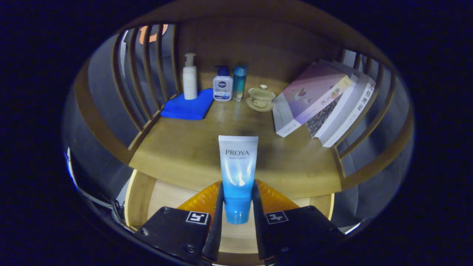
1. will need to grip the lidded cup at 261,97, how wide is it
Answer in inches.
My estimate is 2.7 inches.
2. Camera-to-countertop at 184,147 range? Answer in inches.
Somewhere near 9.2 inches.
